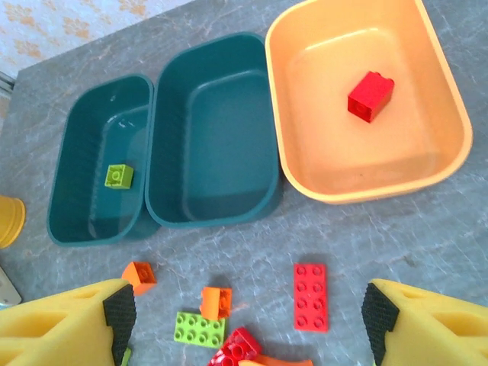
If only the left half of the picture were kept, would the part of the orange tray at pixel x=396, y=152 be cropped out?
Yes.
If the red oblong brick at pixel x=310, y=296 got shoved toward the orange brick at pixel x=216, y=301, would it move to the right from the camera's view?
No.
